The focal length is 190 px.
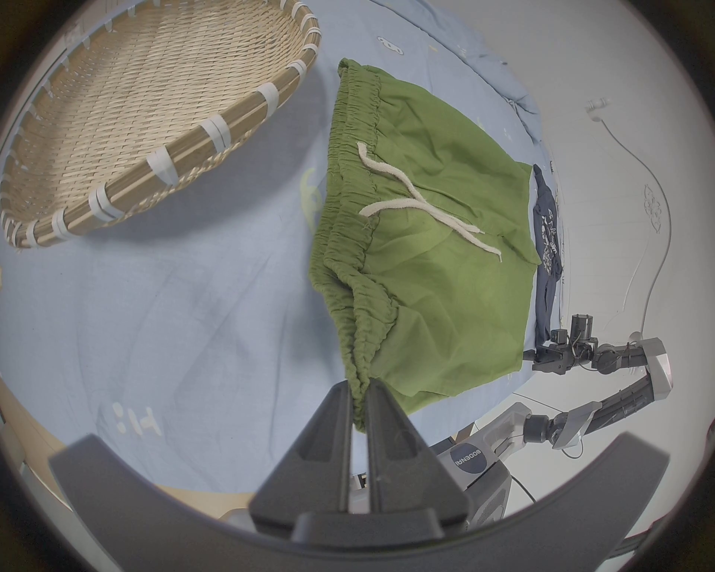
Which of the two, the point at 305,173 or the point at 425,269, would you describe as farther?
the point at 425,269

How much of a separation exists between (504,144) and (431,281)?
47.4cm

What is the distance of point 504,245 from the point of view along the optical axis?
0.283 m

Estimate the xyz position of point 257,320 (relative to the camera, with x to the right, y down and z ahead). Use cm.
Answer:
(-7.2, 2.5, 12.8)

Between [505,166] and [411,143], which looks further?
[505,166]

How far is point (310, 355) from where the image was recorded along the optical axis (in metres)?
0.147

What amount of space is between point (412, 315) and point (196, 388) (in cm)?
16.7

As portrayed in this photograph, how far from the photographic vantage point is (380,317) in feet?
0.378

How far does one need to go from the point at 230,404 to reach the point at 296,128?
9.17 inches

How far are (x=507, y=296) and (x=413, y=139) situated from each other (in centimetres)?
31.0

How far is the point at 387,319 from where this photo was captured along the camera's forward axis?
0.117 metres

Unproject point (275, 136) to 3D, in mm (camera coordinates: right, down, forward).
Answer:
(-67, -123, 127)

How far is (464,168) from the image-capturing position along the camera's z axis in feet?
0.681

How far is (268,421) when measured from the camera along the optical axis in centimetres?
13.0

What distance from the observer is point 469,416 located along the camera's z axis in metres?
0.266

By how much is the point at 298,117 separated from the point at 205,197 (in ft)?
0.350

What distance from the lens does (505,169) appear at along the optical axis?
221mm

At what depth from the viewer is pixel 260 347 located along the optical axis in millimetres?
130

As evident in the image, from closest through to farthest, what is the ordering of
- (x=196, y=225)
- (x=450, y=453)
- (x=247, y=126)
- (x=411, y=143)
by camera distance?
(x=247, y=126)
(x=196, y=225)
(x=411, y=143)
(x=450, y=453)

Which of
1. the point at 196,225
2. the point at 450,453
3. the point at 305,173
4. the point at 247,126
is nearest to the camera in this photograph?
the point at 247,126

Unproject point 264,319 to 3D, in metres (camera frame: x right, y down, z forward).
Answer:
(-0.068, 0.024, 0.131)

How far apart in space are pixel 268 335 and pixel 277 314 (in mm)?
17

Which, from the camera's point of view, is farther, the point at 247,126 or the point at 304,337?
the point at 304,337
